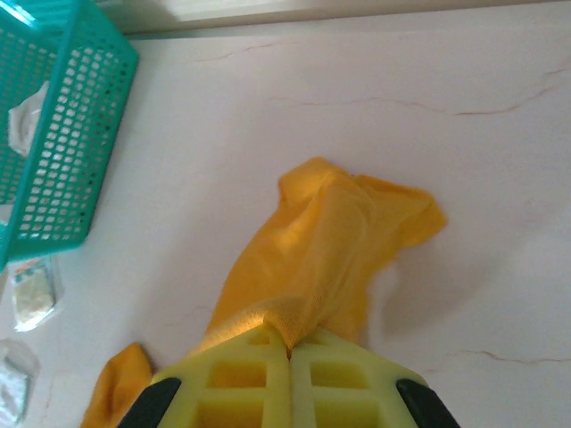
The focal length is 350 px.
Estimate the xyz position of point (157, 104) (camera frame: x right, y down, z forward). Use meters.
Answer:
(-0.159, -0.138, 0.439)

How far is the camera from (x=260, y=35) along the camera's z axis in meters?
0.375

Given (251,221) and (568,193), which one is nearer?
(568,193)

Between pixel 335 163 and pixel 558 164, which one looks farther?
pixel 335 163

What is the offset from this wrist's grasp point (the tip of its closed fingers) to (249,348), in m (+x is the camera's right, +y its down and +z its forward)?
(-0.009, -0.005, -0.019)

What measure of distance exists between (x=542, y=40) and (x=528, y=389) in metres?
0.234

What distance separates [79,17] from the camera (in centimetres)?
36.8

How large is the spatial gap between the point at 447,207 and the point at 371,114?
0.100 meters

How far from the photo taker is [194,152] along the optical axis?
1.293ft

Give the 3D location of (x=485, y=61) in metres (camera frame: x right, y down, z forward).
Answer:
(0.150, -0.114, 0.258)

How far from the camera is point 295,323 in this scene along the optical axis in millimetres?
86

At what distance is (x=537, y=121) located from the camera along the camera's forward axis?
236mm

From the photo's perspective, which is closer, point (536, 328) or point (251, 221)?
point (536, 328)

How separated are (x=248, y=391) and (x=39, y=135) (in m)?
0.413

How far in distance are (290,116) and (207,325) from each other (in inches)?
8.67

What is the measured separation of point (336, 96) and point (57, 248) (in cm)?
37.7

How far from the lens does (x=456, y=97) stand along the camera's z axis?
0.264 metres

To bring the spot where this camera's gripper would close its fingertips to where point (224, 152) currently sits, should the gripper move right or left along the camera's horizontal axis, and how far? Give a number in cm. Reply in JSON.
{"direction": "left", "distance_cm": 6.4}

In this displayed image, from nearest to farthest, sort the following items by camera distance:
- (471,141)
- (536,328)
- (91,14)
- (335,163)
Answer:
(536,328), (471,141), (335,163), (91,14)

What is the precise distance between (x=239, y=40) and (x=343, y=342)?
1.257ft

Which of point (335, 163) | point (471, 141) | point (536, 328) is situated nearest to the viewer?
point (536, 328)

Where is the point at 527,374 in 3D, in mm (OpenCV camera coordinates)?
(154, 101, 218)

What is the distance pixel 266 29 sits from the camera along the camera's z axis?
1.224 feet

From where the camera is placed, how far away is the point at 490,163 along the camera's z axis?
246 millimetres

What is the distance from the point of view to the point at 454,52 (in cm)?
27.0

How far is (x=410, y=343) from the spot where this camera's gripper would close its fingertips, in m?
0.195

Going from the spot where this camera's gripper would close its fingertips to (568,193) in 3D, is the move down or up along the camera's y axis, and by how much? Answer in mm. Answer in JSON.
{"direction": "up", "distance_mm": 46}
